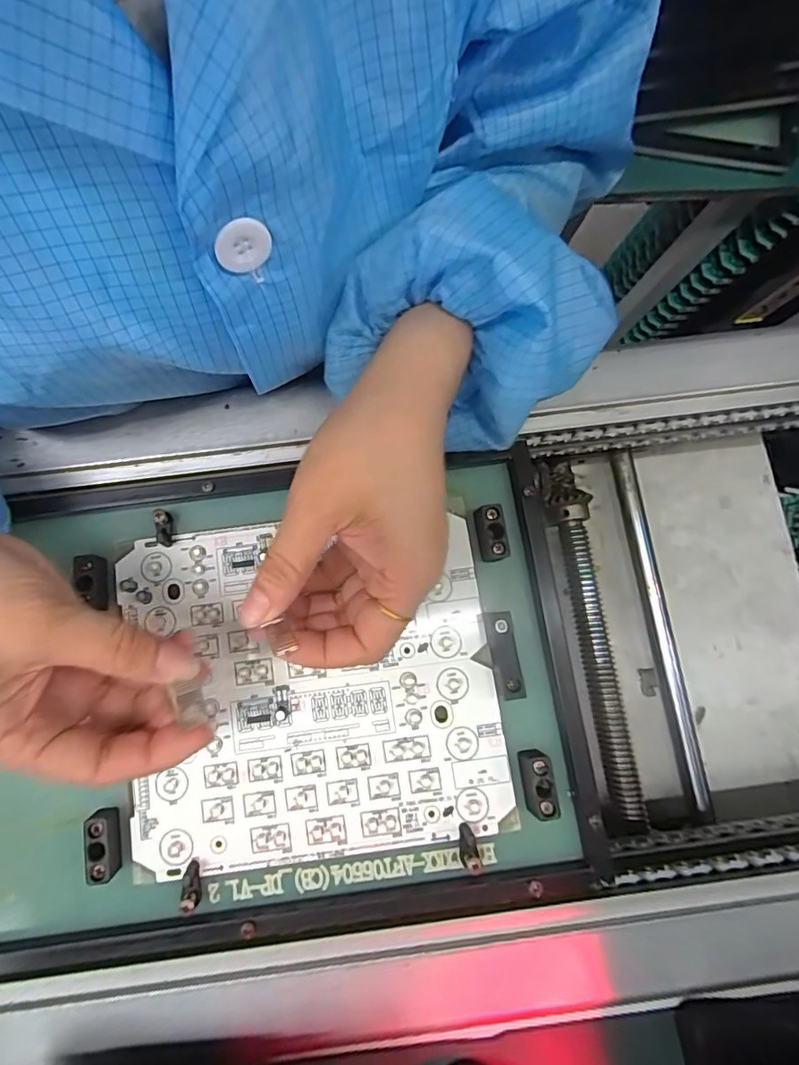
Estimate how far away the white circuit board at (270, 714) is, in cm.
27.7
